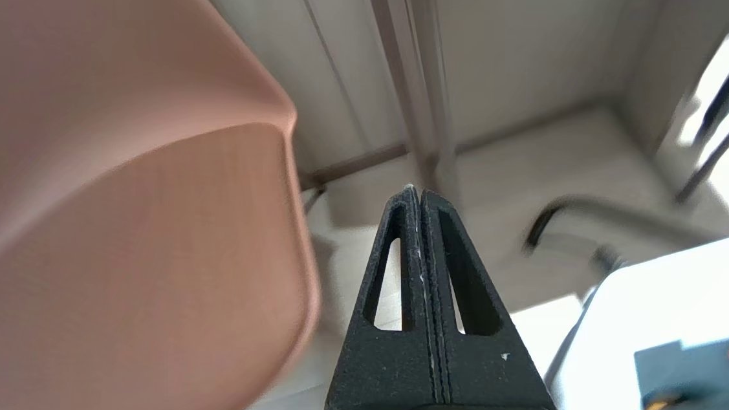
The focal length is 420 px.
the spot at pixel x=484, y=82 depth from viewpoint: 86 cm
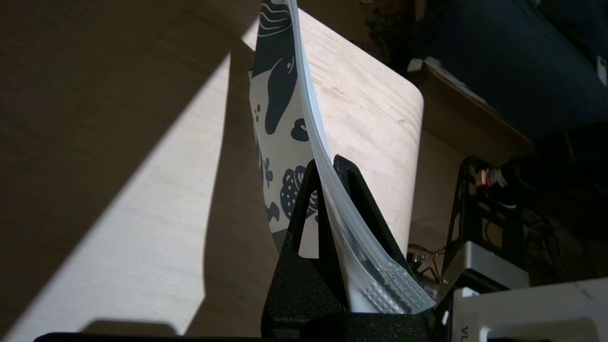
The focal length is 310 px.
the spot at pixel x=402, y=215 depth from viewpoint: 26 cm
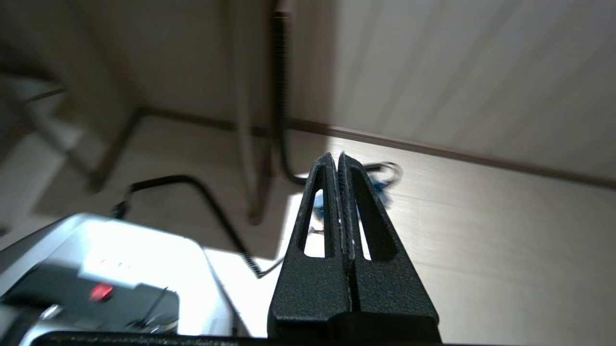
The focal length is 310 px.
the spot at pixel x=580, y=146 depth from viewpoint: 94 cm
